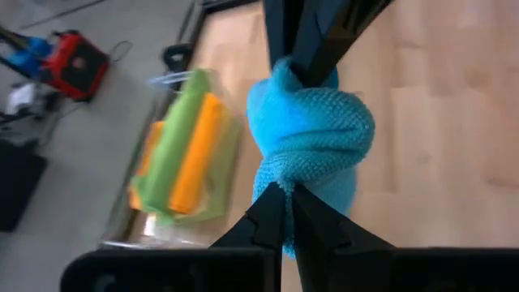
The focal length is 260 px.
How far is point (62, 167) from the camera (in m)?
2.046
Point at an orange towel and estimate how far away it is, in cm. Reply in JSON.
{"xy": [184, 195], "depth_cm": 30.8}
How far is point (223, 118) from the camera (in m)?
0.378
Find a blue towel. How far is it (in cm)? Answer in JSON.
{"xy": [312, 124], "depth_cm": 9.9}
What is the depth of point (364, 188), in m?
0.331
